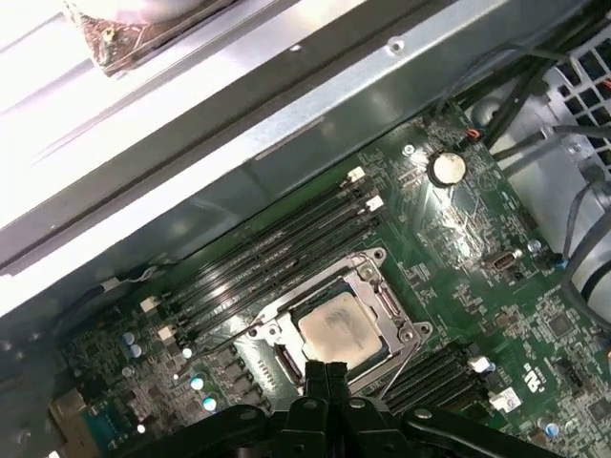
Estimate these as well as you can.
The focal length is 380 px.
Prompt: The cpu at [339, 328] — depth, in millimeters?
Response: 232

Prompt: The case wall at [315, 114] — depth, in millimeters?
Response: 95

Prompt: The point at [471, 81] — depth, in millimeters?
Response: 246

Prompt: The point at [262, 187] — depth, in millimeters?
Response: 188

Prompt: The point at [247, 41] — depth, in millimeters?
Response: 270

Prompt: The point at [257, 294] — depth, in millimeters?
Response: 239

